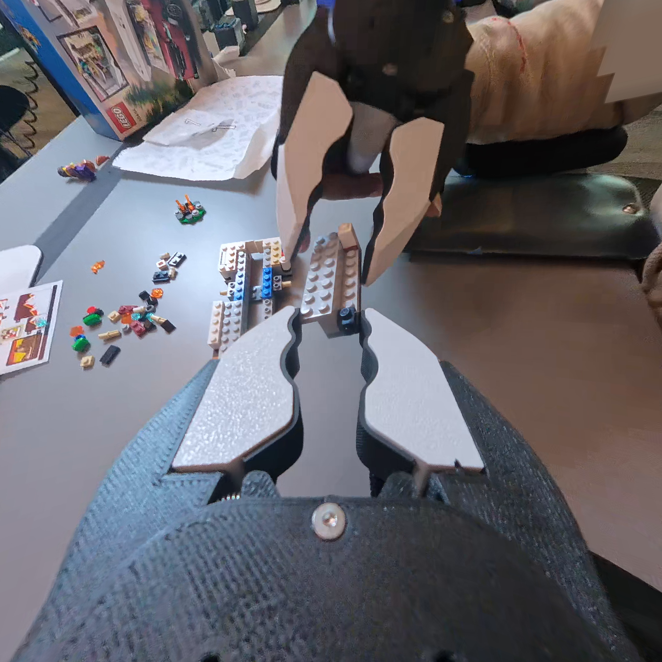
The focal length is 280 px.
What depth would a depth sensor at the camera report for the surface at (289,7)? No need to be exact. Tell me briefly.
Close to 0.83 m.
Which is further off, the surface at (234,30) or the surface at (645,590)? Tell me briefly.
the surface at (234,30)
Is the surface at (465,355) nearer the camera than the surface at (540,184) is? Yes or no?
yes
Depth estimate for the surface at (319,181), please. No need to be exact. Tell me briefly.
Maybe 0.14 m.
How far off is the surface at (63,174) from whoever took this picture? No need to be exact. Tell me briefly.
About 0.38 m from the camera.
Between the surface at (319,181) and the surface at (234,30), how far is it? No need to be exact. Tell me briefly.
Roughly 0.79 m.
